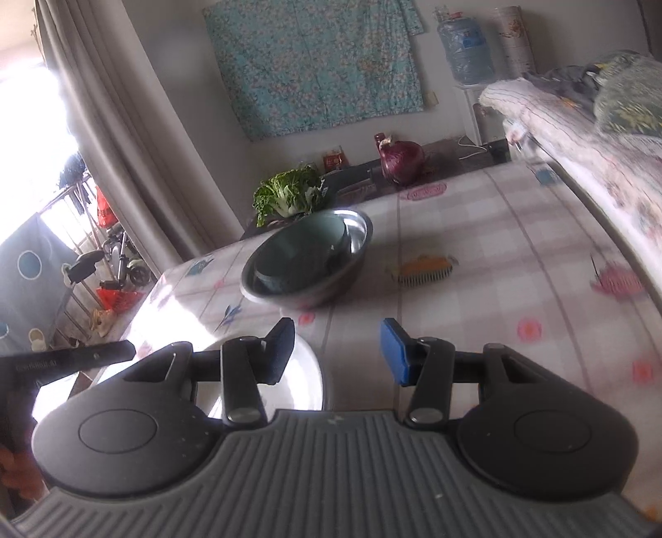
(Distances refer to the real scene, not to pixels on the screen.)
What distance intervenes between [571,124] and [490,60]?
59.52 inches

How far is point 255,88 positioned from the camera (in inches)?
71.82

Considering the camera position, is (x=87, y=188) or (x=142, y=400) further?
(x=87, y=188)

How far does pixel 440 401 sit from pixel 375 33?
203.2 cm

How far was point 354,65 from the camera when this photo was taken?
168.6 cm

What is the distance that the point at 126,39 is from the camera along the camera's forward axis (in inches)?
45.11

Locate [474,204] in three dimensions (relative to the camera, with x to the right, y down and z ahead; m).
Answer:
(0.182, -0.061, 0.370)

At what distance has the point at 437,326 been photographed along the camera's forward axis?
0.251 meters

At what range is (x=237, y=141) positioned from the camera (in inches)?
76.57

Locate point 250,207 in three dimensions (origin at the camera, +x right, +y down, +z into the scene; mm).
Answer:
(-544, -279, 1938)

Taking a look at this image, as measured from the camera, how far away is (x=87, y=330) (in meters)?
1.765

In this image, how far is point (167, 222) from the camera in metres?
1.549

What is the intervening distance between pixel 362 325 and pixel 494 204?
22.8 cm

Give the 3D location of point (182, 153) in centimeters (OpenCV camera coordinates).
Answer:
(-87.8, -56.2, 156.8)

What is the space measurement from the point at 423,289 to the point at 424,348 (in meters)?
0.214

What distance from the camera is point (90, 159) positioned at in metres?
1.206

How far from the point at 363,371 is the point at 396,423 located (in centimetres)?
20.4

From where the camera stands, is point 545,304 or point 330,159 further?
point 330,159

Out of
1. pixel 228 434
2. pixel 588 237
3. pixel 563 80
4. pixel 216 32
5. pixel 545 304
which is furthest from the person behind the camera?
pixel 216 32

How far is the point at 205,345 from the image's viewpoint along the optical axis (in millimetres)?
360

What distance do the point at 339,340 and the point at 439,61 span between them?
6.316 ft

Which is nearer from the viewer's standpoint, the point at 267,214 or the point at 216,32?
the point at 267,214

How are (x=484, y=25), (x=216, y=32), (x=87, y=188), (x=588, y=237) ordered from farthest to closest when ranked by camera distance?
(x=87, y=188)
(x=216, y=32)
(x=484, y=25)
(x=588, y=237)
